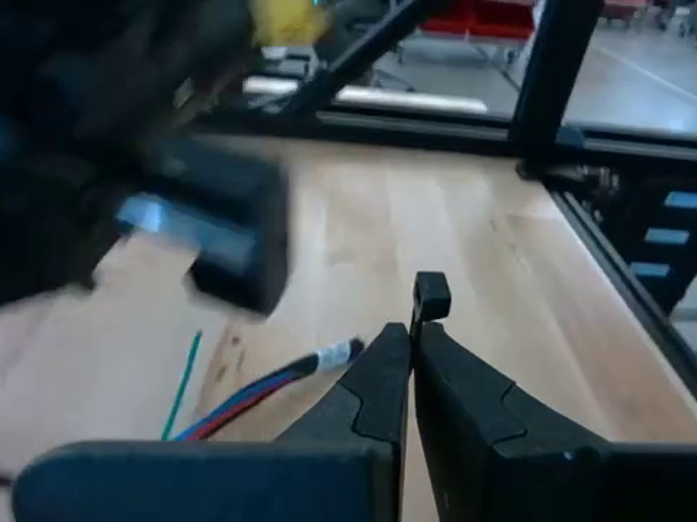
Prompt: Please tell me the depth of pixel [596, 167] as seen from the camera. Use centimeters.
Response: 44.7 cm

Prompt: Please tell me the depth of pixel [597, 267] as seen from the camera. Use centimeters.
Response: 31.0 cm

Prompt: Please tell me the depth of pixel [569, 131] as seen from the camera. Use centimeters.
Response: 44.6 cm

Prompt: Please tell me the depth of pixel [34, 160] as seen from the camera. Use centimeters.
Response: 11.3 cm

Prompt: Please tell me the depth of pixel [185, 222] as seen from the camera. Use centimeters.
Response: 12.3 cm

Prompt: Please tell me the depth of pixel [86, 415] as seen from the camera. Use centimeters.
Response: 19.1 cm

